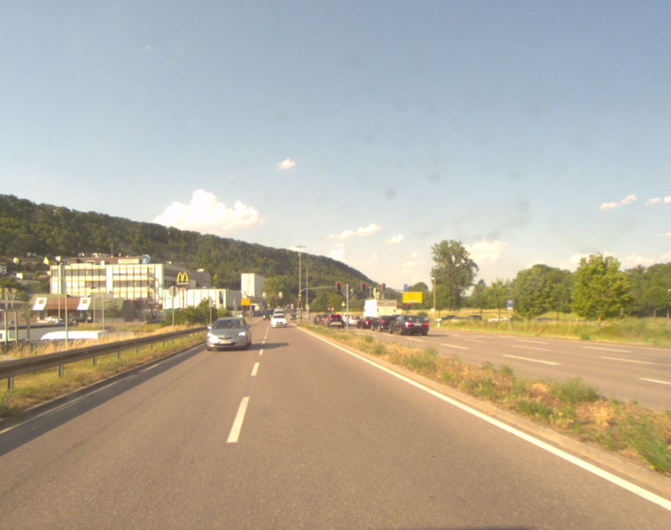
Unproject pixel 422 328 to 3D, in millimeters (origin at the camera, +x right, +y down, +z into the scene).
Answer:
(5621, 4397, 30905)

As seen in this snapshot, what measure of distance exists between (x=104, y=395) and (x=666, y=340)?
32046mm

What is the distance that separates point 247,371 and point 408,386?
5126mm

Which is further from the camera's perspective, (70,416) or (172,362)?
(172,362)

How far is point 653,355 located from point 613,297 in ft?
113

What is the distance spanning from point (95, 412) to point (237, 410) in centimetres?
259

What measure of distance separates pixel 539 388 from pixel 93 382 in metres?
9.45

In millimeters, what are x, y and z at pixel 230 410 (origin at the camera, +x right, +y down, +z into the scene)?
(-1859, 2536, 7487)

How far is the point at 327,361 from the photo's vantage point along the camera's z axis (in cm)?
1473

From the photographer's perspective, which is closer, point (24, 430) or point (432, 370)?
point (24, 430)

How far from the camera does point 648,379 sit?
11573 millimetres

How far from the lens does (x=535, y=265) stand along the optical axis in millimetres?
68096

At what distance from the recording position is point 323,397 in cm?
861

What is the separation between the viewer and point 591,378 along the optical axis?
11347mm

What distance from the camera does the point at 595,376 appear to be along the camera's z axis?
11880 mm

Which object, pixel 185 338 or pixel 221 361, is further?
pixel 185 338

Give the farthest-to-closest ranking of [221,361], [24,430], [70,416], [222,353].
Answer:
[222,353], [221,361], [70,416], [24,430]

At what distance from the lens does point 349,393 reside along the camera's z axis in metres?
8.89

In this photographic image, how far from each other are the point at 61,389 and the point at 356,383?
20.9 ft

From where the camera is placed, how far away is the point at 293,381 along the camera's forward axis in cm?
1045

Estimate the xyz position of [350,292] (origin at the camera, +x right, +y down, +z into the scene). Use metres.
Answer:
(0.64, 1.57, 24.56)

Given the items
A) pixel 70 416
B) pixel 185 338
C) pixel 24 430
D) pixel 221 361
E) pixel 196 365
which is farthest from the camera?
pixel 185 338

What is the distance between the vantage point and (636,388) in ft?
32.3
